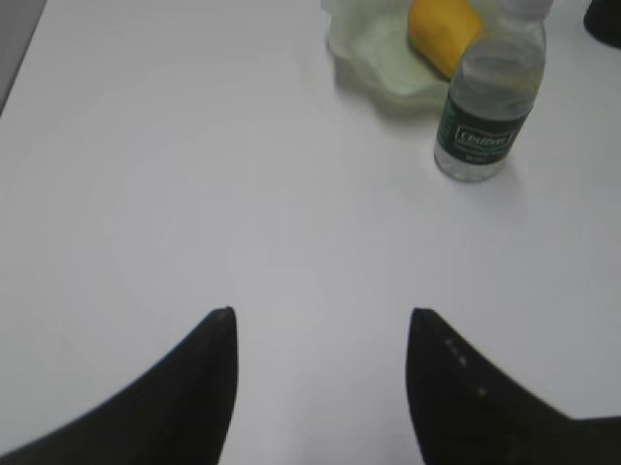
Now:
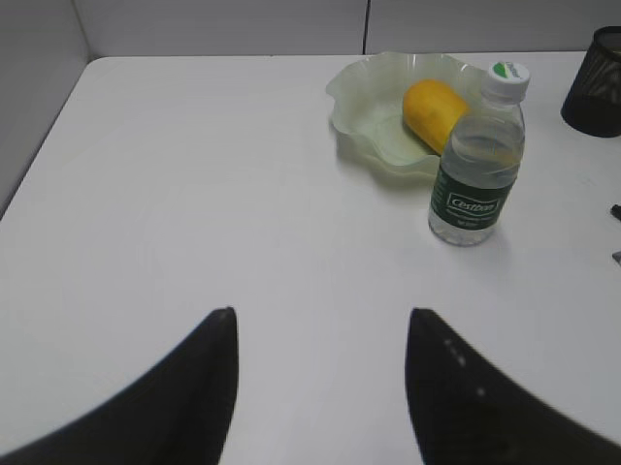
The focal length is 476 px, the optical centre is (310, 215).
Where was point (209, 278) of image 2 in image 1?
[201, 225]
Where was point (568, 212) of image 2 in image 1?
[587, 139]
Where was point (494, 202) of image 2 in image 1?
[506, 135]
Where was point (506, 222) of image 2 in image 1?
[519, 152]
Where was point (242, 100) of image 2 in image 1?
[228, 19]
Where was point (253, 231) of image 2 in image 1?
[246, 171]
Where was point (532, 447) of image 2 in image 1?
on the gripper
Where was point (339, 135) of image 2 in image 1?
[336, 58]
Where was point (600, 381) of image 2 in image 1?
[611, 322]
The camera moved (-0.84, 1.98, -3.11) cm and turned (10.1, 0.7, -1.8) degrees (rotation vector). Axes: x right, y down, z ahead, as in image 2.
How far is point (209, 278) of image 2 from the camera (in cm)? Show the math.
Match in image 1: (201, 225)
Lens distortion: small
With the camera's turn undone = (201, 225) rotated by (-10.1, -0.7, 1.8) degrees = (191, 307)
Shift in y = 307 - 278 = 29 px
Pixels from centre = 307 - 215 = 92 px
Depth = (focal length * move down - pixels from centre * move ahead) / shift = (476 * 1.98 - 92 * (-3.11)) / 29 = (942.48 - (-286.12)) / 29 = 1228.6 / 29 = 42.4 cm
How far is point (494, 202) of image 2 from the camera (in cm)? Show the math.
Match in image 1: (506, 135)
Lens distortion: small
With the camera's turn undone = (506, 135) rotated by (-10.1, -0.7, 1.8) degrees = (498, 226)
Shift in y = 226 - 202 = 24 px
Pixels from centre = 226 - 215 = 11 px
Depth = (focal length * move down - pixels from centre * move ahead) / shift = (476 * 1.98 - 11 * (-3.11)) / 24 = (942.48 - (-34.21)) / 24 = 976.69 / 24 = 40.7 cm
